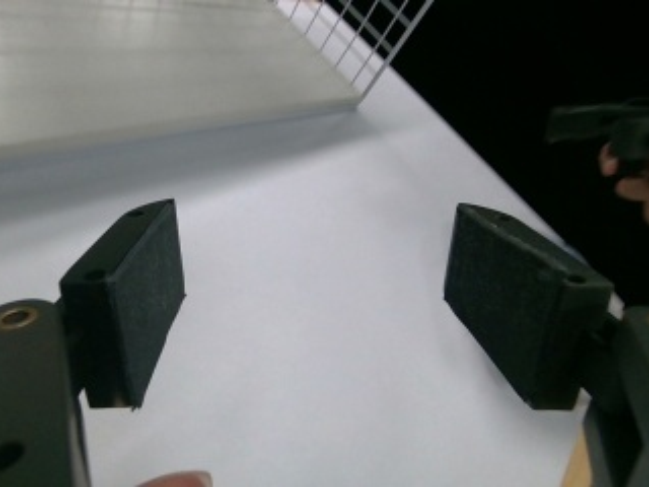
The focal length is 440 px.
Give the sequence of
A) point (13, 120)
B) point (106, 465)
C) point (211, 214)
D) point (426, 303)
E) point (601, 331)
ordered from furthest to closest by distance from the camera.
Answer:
point (426, 303) > point (211, 214) > point (13, 120) > point (106, 465) > point (601, 331)

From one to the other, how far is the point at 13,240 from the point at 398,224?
0.866 feet

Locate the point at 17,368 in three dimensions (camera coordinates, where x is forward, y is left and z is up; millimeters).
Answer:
(57, 42, -17)

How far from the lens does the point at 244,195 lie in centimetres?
28.6

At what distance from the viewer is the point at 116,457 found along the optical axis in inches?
6.36

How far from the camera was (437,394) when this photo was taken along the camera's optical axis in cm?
27.3

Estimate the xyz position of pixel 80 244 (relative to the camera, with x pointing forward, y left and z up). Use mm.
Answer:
(205, 119, 0)

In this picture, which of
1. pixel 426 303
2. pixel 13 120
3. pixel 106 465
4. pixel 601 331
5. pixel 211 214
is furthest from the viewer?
pixel 426 303

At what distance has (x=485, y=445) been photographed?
270mm

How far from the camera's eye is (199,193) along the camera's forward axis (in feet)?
0.875

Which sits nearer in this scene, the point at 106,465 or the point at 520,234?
the point at 520,234

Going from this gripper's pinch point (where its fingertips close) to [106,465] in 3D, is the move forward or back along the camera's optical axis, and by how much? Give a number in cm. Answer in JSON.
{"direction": "forward", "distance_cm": 5.1}

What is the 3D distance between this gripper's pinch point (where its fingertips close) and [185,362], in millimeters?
125

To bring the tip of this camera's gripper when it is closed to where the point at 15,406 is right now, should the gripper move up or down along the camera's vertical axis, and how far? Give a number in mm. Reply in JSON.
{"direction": "down", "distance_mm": 25}

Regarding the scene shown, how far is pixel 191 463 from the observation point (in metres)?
0.175

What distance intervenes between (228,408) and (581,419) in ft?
0.914

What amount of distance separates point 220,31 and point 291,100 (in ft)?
0.290

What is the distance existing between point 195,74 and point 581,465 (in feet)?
1.238

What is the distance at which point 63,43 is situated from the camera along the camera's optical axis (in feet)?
0.855

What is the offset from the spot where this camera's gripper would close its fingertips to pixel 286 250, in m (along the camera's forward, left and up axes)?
(0.170, 0.019, -0.009)

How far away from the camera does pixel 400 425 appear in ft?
0.803

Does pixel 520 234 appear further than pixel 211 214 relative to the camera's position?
No

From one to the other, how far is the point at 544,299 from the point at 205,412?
15.7 centimetres

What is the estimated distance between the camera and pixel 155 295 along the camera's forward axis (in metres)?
0.089

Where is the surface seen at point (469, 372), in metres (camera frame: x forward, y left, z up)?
(0.300, -0.095, -0.085)

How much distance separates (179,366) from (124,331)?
13.4 cm

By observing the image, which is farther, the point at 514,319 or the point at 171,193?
the point at 171,193
